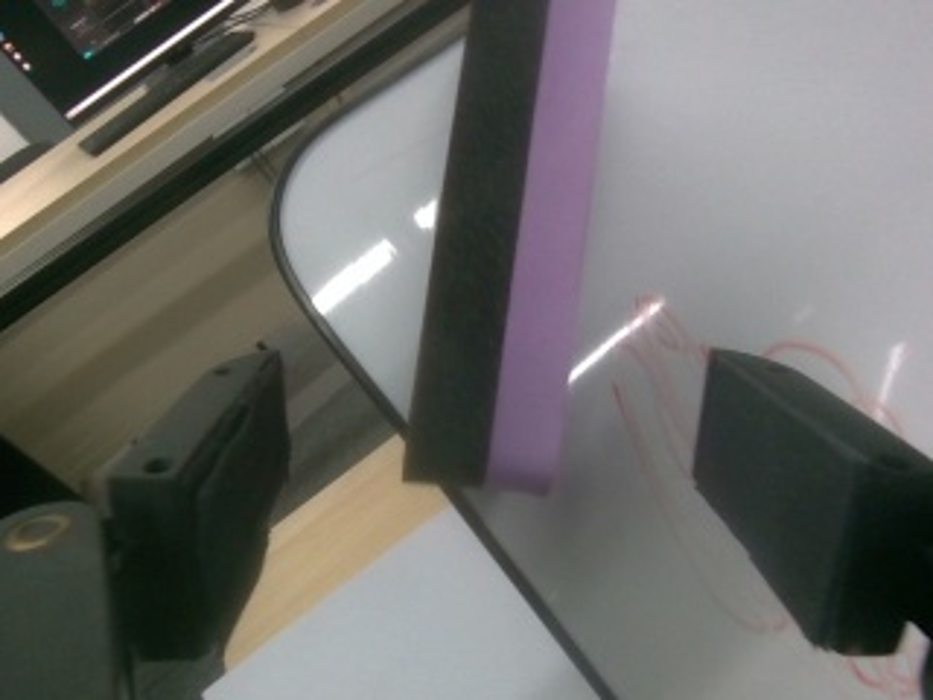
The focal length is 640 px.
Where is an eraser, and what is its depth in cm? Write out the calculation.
Pixel: (514, 231)
Edges: (436, 230), (581, 249)
Apparent span = √((581 − 436)² + (249 − 230)²) = 146 px
Real span ≈ 2.6 cm
Depth = focal length × real span / apparent span = 640 × 2.6 / 146 = 11.4 cm
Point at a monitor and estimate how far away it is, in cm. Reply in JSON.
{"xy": [103, 30], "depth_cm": 129.0}
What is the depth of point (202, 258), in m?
1.299
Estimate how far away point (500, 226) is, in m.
0.115
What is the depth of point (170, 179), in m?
0.895
